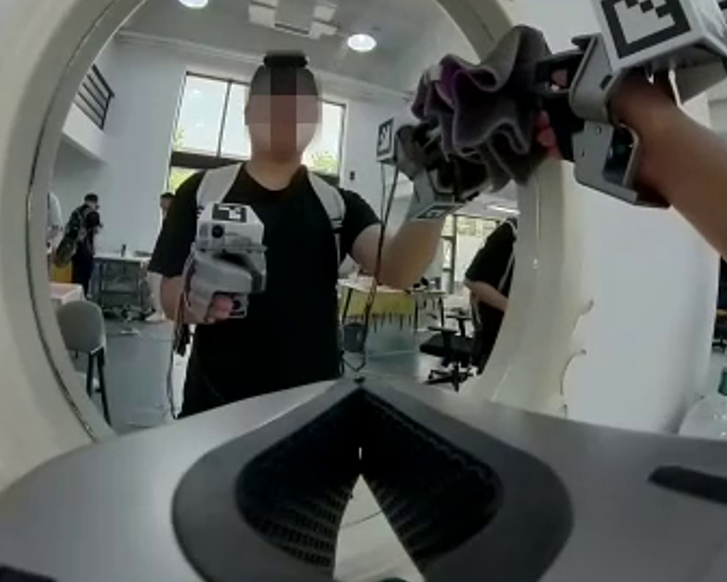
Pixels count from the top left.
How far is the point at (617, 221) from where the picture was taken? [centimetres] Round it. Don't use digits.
Thirty-seven centimetres

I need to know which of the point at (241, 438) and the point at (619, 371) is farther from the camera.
The point at (619, 371)

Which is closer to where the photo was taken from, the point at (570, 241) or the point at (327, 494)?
The point at (327, 494)

